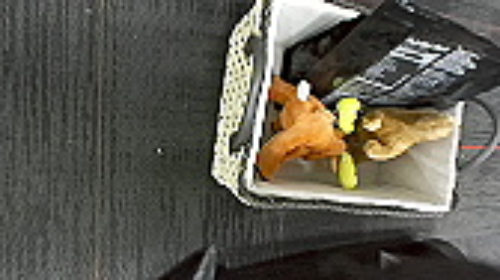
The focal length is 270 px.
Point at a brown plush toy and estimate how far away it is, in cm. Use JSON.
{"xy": [397, 126], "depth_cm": 44.3}
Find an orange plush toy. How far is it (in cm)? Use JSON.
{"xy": [308, 138], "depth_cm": 41.4}
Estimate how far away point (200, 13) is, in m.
0.468
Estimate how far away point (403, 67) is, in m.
0.363
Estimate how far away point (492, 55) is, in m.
0.332
